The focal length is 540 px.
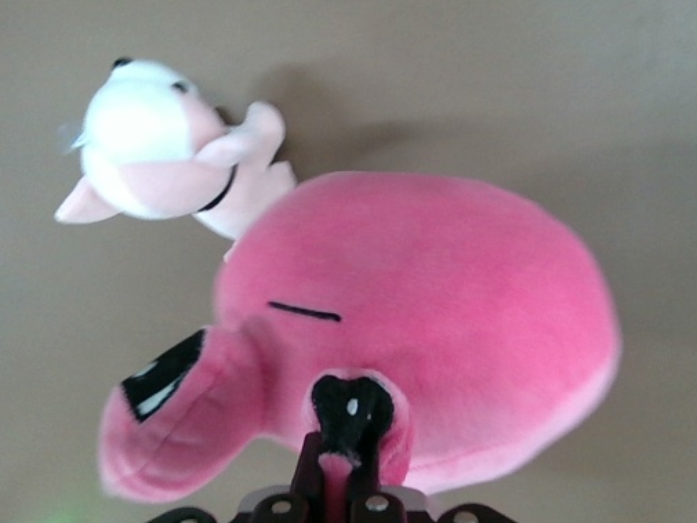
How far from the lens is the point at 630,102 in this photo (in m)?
0.399

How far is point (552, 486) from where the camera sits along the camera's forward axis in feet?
1.719

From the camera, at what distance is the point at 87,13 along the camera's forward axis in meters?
0.525

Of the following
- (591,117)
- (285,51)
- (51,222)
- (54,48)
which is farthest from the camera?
(51,222)

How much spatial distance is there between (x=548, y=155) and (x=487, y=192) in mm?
229

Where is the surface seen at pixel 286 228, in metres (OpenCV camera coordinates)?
(-0.024, -0.013, 0.211)

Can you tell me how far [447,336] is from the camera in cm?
18.4

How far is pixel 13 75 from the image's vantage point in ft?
1.888

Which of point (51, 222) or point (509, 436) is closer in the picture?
point (509, 436)

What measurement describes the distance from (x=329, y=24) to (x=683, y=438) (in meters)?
0.485

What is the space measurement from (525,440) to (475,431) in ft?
0.061

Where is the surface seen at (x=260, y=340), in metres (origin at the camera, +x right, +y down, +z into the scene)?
(-0.030, 0.027, 0.183)

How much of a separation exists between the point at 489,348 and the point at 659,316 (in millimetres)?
334

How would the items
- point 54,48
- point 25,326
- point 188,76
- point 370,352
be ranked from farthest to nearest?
point 25,326, point 54,48, point 188,76, point 370,352

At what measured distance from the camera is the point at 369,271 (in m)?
0.192

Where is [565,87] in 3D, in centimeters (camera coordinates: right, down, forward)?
(17.0, -13.7, 41.1)

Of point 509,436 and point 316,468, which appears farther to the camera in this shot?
point 509,436

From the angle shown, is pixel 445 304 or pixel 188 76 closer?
pixel 445 304

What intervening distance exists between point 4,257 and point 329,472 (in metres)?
0.671

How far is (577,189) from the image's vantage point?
431mm

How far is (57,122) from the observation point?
22.69 inches

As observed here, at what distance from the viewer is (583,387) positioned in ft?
0.624

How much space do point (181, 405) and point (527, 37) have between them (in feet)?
1.257
